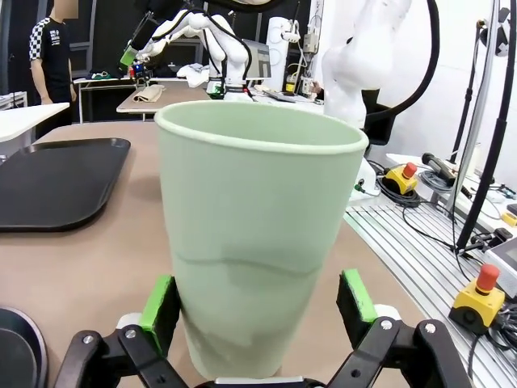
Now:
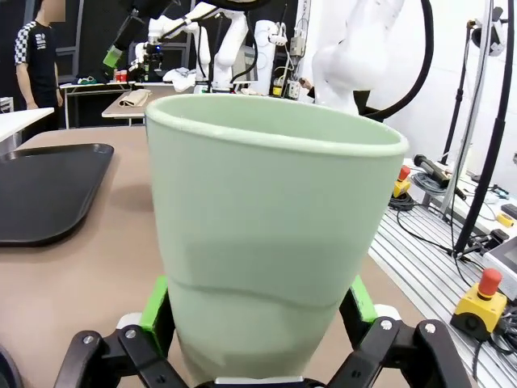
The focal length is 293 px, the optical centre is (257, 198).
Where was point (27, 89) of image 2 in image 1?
[41, 84]
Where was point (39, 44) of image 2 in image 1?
[53, 40]
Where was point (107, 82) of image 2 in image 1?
[120, 77]
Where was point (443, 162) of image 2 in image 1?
[452, 161]
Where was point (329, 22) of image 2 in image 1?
[343, 19]
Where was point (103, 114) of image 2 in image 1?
[118, 109]
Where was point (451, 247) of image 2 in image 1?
[453, 243]
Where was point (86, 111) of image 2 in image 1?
[99, 106]
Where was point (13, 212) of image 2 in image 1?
[35, 200]
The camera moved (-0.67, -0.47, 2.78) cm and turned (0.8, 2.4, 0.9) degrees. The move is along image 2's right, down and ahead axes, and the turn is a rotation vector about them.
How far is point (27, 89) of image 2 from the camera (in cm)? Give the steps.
Same point in image 1: (41, 84)
Lens distortion: too large to triangulate
Depth ≈ 140.7 cm
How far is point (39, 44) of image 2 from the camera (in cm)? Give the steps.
Same point in image 1: (53, 40)
Lens distortion: too large to triangulate
Depth ≈ 137.8 cm
